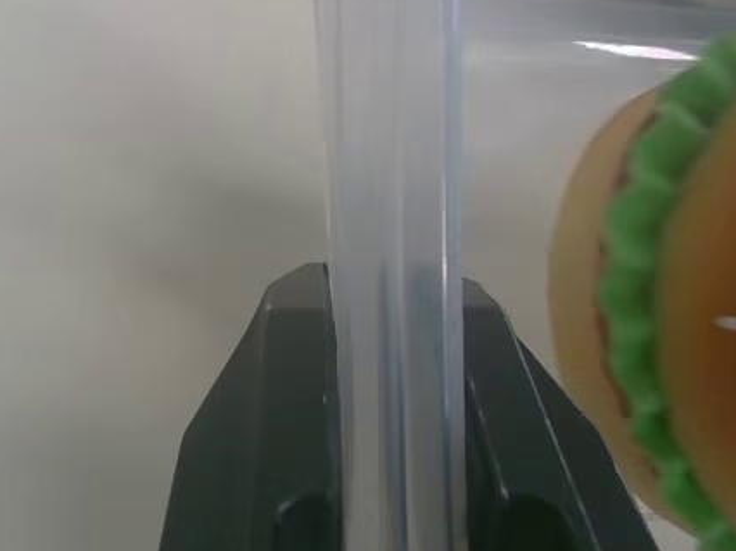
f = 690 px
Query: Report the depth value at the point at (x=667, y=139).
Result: The point at (x=667, y=139) sits about 9.7 cm away.
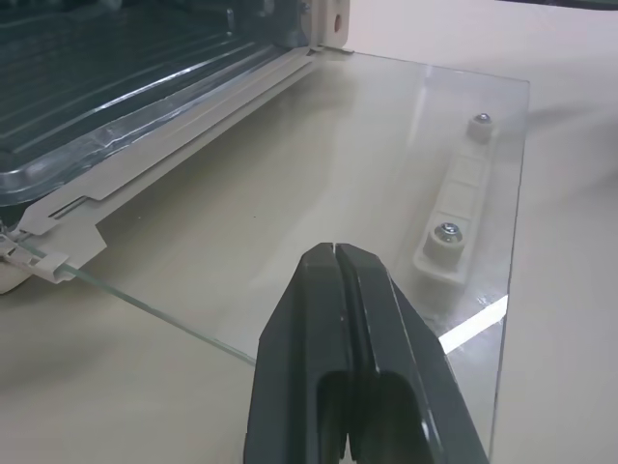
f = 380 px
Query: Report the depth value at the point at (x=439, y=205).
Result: The point at (x=439, y=205) sits about 17.7 cm away.
